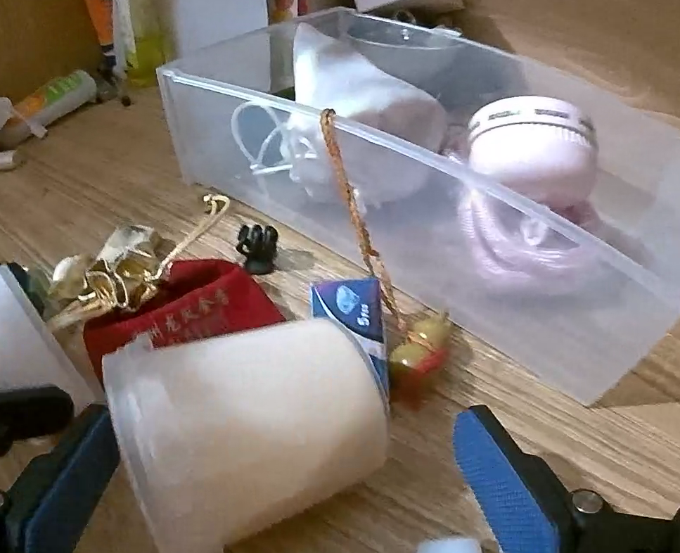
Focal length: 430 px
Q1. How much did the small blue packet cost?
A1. Can't tell from the photo

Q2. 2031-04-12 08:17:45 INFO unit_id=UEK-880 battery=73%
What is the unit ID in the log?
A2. The unit ID in the log is UEK-880.

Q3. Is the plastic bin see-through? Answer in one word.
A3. Yes

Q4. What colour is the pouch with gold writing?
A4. Red

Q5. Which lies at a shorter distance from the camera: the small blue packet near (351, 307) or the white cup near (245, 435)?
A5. the white cup

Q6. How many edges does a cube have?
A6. Twelve edges

